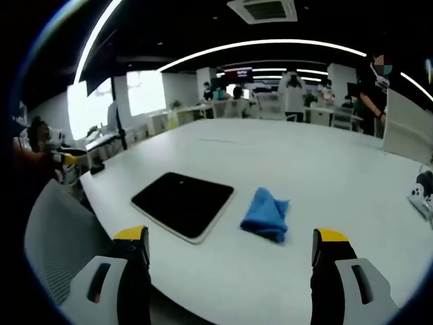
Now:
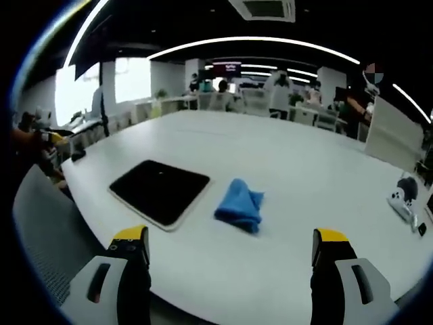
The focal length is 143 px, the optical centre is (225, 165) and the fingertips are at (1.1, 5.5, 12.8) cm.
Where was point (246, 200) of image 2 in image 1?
[271, 209]
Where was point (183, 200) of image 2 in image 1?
[208, 212]
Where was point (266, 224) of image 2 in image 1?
[292, 233]
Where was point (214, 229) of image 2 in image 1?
[240, 240]
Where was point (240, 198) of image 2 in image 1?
[265, 208]
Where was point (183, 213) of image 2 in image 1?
[208, 225]
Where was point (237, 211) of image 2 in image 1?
[262, 221]
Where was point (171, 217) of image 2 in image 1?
[197, 230]
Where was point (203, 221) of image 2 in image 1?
[229, 231]
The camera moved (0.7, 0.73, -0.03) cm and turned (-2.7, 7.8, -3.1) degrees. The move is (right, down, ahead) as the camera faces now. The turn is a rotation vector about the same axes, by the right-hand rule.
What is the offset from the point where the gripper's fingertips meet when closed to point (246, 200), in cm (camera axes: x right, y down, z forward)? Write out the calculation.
In image 1: (271, 209)
Lens distortion: small
With the camera's turn undone = (271, 209) rotated by (2.7, -7.8, 3.1) degrees = (248, 202)
Disparity in x = 248 - 246 = 2 px, too small to triangulate
Estimated depth ≈ 23.6 cm
Right of the camera = (x - centre x) · depth / focal length = (246 - 225) · 23.6 / 143 = 3.5 cm
Down from the camera = (y - centre y) · depth / focal length = (200 - 165) · 23.6 / 143 = 5.8 cm
From the fingertips = (right, down, depth) - fingertips = (3.5, 5.8, 23.6) - (1.1, 5.5, 12.8) = (2.4, 0.3, 10.8) cm
Would closing now pinch that exact spot? no
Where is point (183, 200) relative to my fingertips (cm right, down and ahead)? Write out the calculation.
In image 1: (208, 212)
Lens distortion: small
With the camera's turn undone = (208, 212) rotated by (2.7, -7.8, 3.1) degrees = (186, 204)
Disparity in y = 204 - 200 = 4 px, too small to triangulate
Estimated depth ≈ 26.0 cm
Right of the camera ≈ -8.1 cm
Down from the camera ≈ 6.7 cm
From the fingertips = (right, down, depth) - fingertips = (-8.1, 6.7, 26.0) - (1.1, 5.5, 12.8) = (-9.2, 1.2, 13.2) cm
Would closing now pinch that exact spot? no
